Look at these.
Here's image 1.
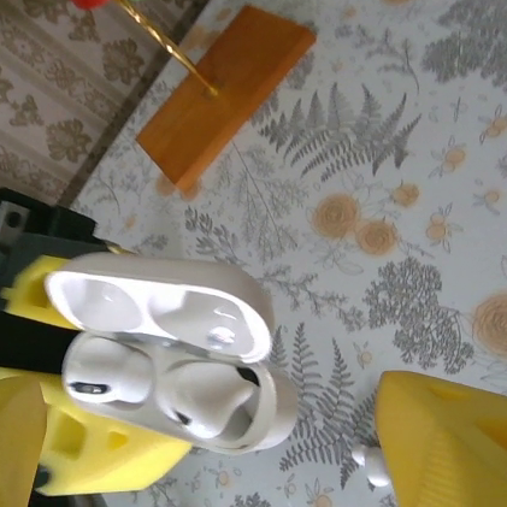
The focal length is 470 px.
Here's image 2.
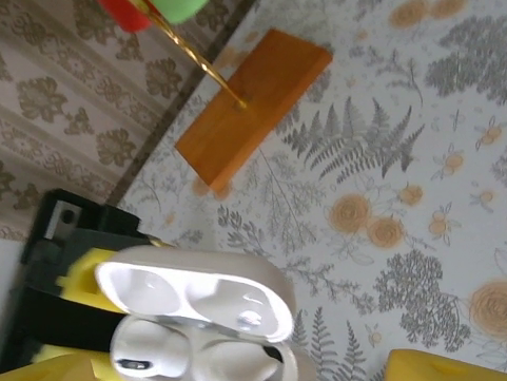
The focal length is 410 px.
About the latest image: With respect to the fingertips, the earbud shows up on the left side of the frame.
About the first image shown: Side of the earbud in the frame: left.
